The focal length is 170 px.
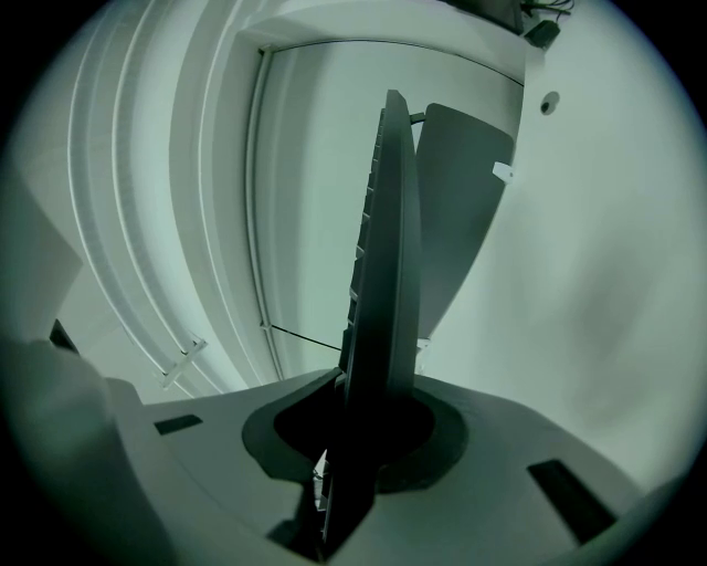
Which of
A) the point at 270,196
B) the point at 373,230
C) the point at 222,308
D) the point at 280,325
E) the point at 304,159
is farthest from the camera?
the point at 280,325

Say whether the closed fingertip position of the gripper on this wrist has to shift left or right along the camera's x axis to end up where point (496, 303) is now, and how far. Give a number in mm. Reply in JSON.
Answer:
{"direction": "right", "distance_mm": 324}

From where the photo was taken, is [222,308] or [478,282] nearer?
[478,282]

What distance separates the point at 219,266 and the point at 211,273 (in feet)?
0.58

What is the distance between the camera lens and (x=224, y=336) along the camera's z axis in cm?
114.6

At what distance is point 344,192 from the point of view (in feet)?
2.32

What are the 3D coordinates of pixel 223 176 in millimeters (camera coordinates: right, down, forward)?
(-652, -544, 612)

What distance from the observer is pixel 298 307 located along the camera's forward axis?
1152mm

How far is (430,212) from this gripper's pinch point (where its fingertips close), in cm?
43.7

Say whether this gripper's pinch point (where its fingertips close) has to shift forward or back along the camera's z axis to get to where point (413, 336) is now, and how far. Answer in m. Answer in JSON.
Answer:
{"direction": "back", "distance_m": 0.025}

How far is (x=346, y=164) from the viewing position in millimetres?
640

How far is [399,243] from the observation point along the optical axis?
94 mm

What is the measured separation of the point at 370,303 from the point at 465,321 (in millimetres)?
454

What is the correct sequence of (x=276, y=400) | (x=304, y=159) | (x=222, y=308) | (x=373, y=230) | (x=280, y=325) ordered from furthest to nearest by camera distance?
(x=280, y=325)
(x=222, y=308)
(x=304, y=159)
(x=373, y=230)
(x=276, y=400)

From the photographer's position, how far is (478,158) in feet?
1.00

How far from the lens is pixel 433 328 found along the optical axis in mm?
577

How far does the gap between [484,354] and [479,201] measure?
382mm

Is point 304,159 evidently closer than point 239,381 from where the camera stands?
Yes

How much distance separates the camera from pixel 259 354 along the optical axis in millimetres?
1402

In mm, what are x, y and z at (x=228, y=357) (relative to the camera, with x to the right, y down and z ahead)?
(-1125, 630, 1206)

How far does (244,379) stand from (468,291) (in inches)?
83.23

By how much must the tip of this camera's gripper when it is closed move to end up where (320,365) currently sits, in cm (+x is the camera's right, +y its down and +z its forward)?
(-31.9, 69.2, 137.2)

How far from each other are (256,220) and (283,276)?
388 mm

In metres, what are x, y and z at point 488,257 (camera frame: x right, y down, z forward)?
(0.353, -0.078, 0.373)

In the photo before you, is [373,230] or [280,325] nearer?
[373,230]

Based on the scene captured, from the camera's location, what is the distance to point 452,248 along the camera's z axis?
1.421ft

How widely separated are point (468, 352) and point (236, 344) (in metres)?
1.70
